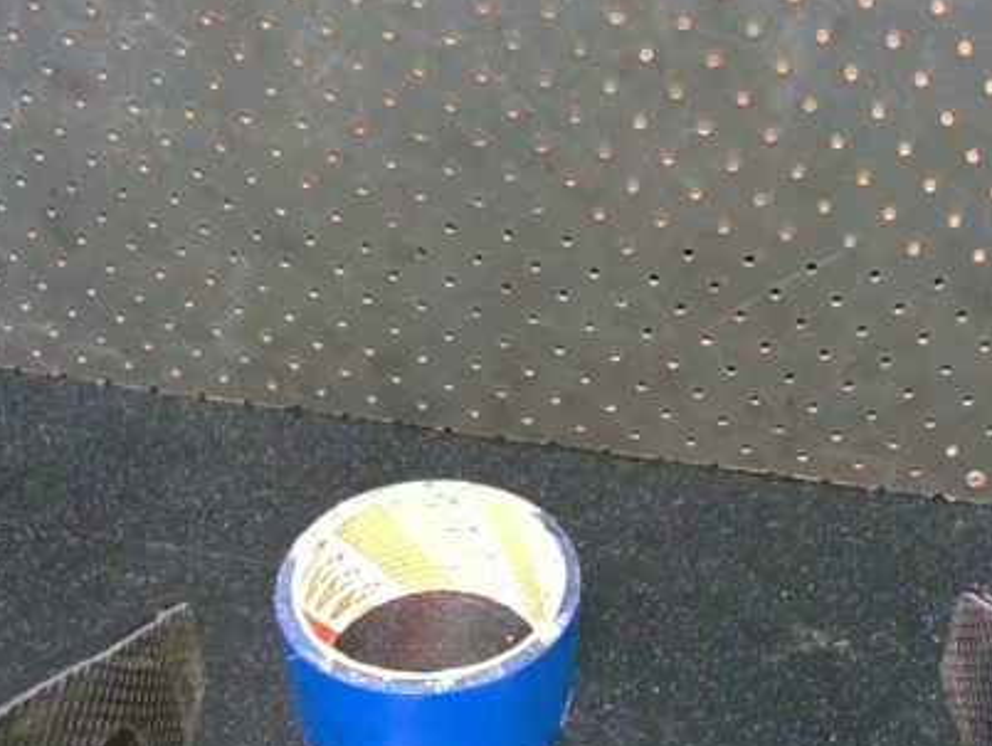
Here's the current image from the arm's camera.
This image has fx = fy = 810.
<question>Where is the pegboard at (867, 206) relative to the tape roll at (418, 734) in the image, left or right?</question>
<answer>Right.</answer>
<question>Does moving the pegboard at (867, 206) to where the tape roll at (418, 734) is mean moving it farther from the camera or closer to the camera?</question>
<answer>Closer.</answer>
<question>Toward the tape roll at (418, 734), does the pegboard at (867, 206) need to move up or down in the image?</question>
<answer>Down.</answer>
